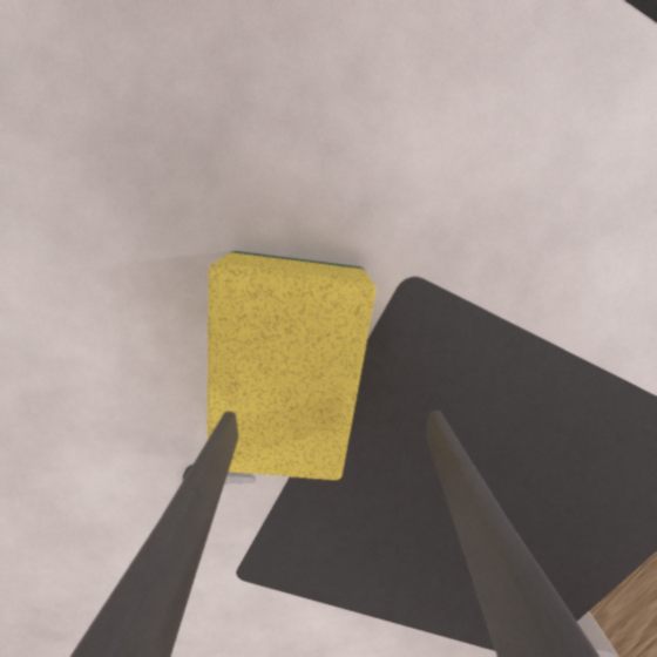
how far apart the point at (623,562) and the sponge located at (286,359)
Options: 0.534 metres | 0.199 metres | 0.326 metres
0.326 metres
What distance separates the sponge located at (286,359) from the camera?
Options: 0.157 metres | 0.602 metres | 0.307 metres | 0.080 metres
0.157 metres
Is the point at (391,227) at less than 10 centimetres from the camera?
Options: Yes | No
No
